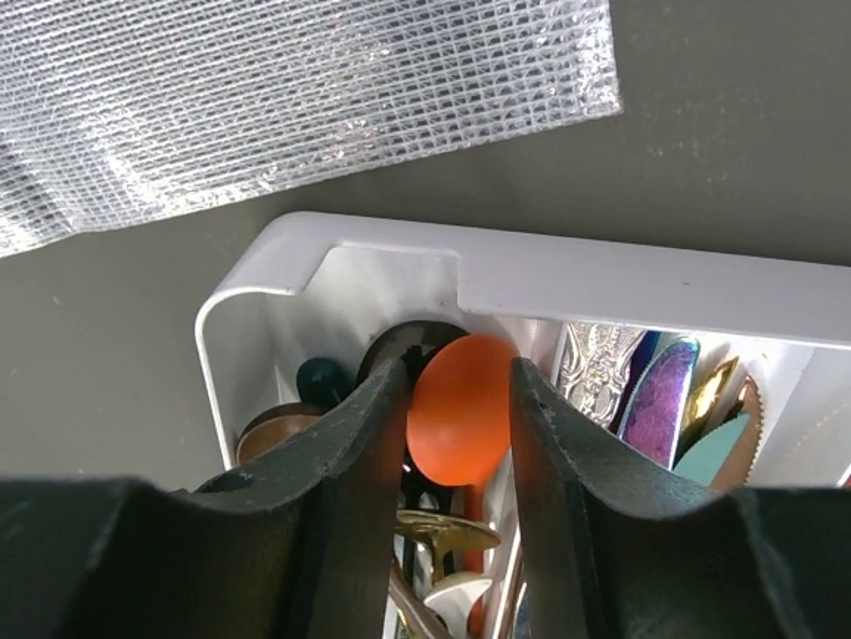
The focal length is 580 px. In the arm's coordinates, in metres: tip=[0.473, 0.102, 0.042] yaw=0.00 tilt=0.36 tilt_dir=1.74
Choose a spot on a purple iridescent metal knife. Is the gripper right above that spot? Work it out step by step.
Purple iridescent metal knife: at (651, 425)
Going straight down, the gripper lands at: (457, 364)
Error right in the picture: about 0.055 m
Error up in the picture: about -0.023 m
Picture right, in the arm's axes = (cos(yaw), sin(yaw)) = (cos(0.00), sin(0.00)) = (1.000, 0.000)
Picture up, in the arm's axes = (-sin(yaw), cos(yaw)) = (0.000, 1.000)
Move = error right * picture right + error up * picture up = 0.055 * (1.000, 0.000) + (-0.023) * (0.000, 1.000) = (0.055, -0.023) m
Target = tip + move = (0.473, 0.102) + (0.055, -0.023) = (0.528, 0.079) m
Distance to move = sqrt(0.055^2 + (-0.023)^2) = 0.060 m
Lined up (within 0.02 m)? 0.060 >= 0.02, so no
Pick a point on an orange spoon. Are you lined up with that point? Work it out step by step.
Orange spoon: at (457, 418)
Going straight down, the gripper lands at: (457, 364)
Error right in the picture: about 0.001 m
Error up in the picture: about -0.011 m
Picture right, in the arm's axes = (cos(yaw), sin(yaw)) = (cos(0.00), sin(0.00)) = (1.000, 0.000)
Picture up, in the arm's axes = (-sin(yaw), cos(yaw)) = (0.000, 1.000)
Move = error right * picture right + error up * picture up = 0.001 * (1.000, 0.000) + (-0.011) * (0.000, 1.000) = (0.001, -0.011) m
Target = tip + move = (0.473, 0.102) + (0.001, -0.011) = (0.474, 0.091) m
Distance to move = sqrt(0.001^2 + (-0.011)^2) = 0.011 m
Lined up (within 0.02 m)? 0.011 < 0.02, so yes
